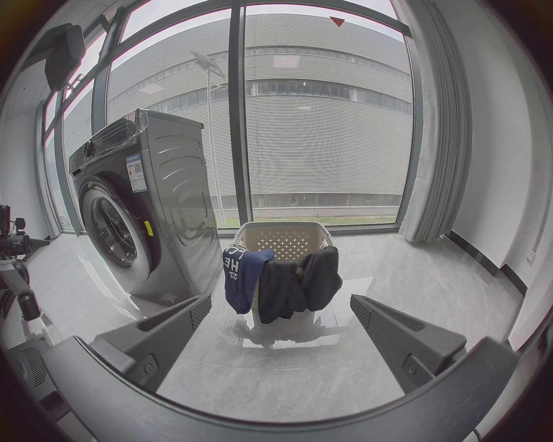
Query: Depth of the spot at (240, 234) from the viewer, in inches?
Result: Roughly 25.7in.
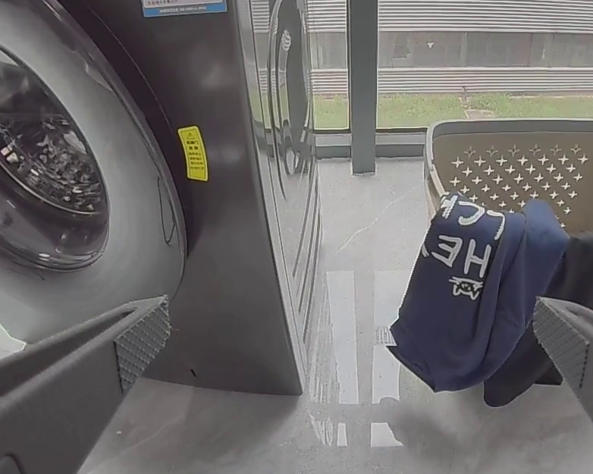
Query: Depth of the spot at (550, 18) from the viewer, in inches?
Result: Roughly 34.0in.
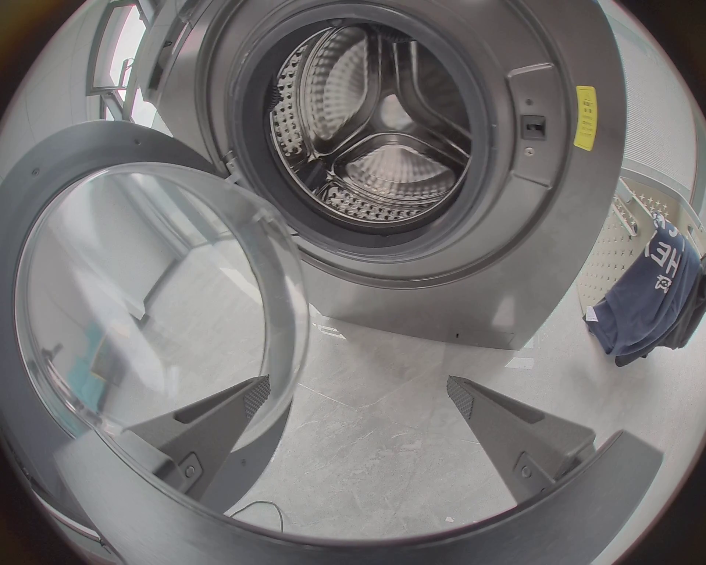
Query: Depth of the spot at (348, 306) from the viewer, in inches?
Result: Roughly 20.1in.
